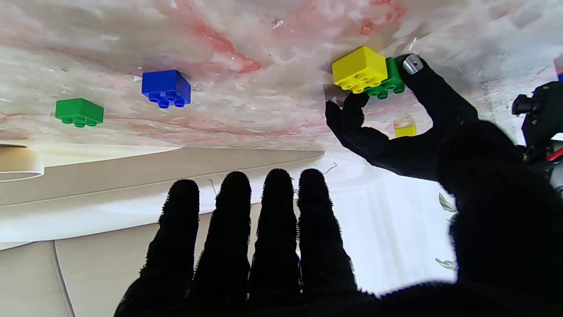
If the image were wrongly displayed as its mirror image, which way would one look from the blue brick at pixel (167, 88) to find the green brick at pixel (77, 111), right or left?
right
Is the horizontal gap from the blue brick at pixel (167, 88) to the right edge bigger than half the image width?
yes
If the green brick at pixel (77, 111) were pushed sideways toward the image's nearest edge, would it go right or left?
left
